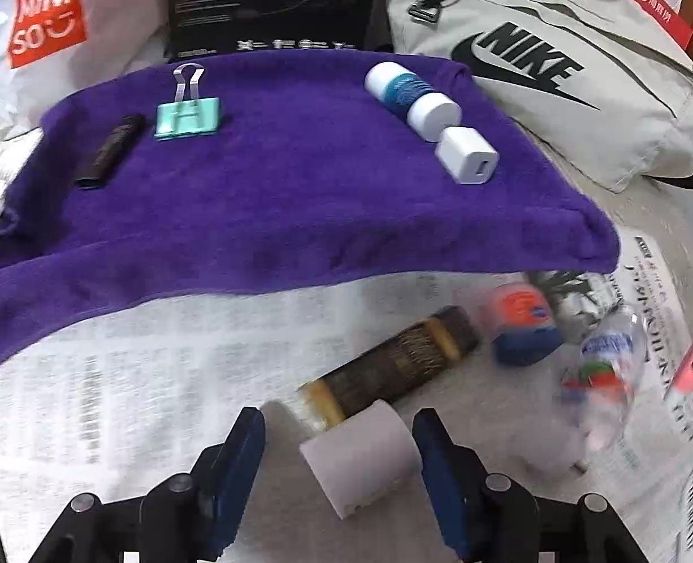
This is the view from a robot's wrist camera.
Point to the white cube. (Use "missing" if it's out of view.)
(464, 154)
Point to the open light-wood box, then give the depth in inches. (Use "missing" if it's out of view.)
missing
